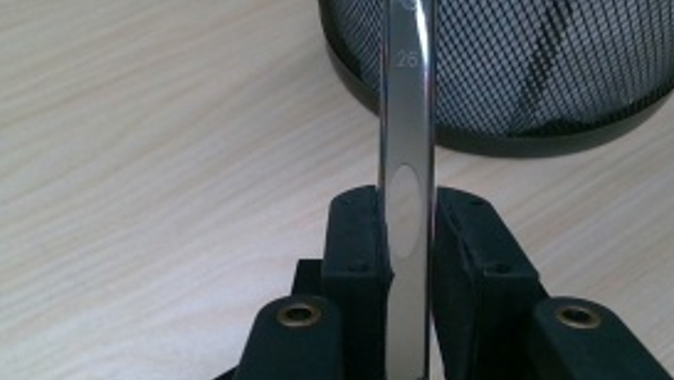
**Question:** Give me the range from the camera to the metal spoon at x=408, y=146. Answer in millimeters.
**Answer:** 88 mm.

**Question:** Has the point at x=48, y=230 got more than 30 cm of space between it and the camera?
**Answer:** Nope.

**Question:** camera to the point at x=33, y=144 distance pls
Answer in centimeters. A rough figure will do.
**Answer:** 26 cm.

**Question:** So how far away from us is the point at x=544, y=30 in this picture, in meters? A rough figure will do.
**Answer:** 0.18 m.

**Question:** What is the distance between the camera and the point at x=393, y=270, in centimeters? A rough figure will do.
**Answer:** 9 cm.

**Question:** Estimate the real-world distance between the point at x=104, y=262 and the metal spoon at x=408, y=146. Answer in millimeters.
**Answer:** 175 mm.

